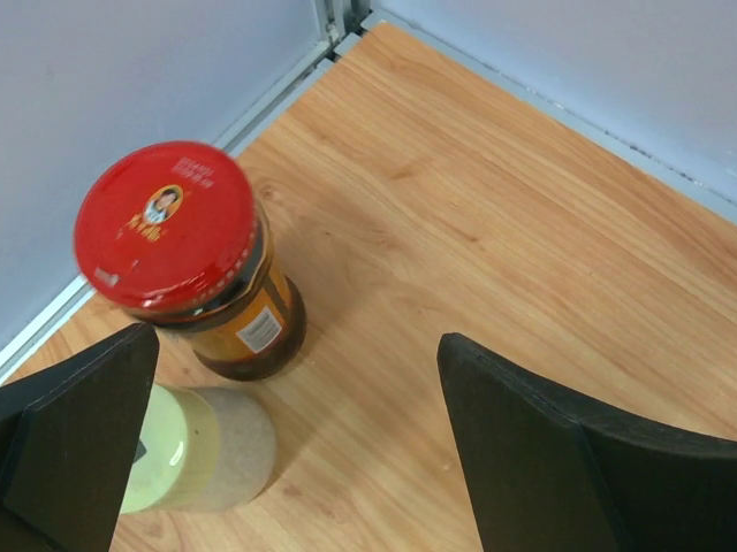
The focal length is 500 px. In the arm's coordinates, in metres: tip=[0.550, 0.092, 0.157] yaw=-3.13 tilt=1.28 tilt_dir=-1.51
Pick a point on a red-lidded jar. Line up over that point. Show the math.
Red-lidded jar: pixel (175, 258)
Spot straight below the gripper: (337, 411)
Gap right in the picture ≈ -0.040 m
Gap up in the picture ≈ 0.028 m
Picture right, in the arm's axes = (cos(yaw), sin(yaw)) = (cos(-3.13), sin(-3.13)) = (-1.000, -0.012)
Picture up, in the arm's axes = (-sin(yaw), cos(yaw)) = (0.012, -1.000)
Move = gap right × picture right + gap up × picture up = -0.040 × (-1.000, -0.012) + 0.028 × (0.012, -1.000) = (0.040, -0.028) m
New position = tip + move = (0.550, 0.092) + (0.040, -0.028) = (0.590, 0.064) m
Length of the move = √(0.040² + (-0.028)²) = 0.049 m
Lined up before moving (within 0.02 m)? 0.049 ≥ 0.02, so no
